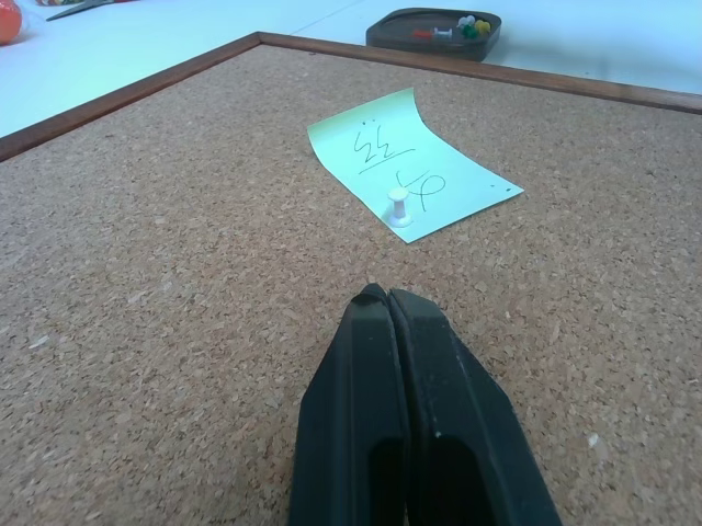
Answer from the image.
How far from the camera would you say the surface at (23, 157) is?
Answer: Maybe 19 cm.
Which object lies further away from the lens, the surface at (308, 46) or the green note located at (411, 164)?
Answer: The surface at (308, 46), I'd say.
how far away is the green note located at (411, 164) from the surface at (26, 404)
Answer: About 14 cm apart.
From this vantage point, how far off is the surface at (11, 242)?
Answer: It's roughly 14 cm from the lens.
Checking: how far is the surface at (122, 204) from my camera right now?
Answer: Looks like 16 cm.
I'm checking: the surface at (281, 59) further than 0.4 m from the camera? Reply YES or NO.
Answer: NO
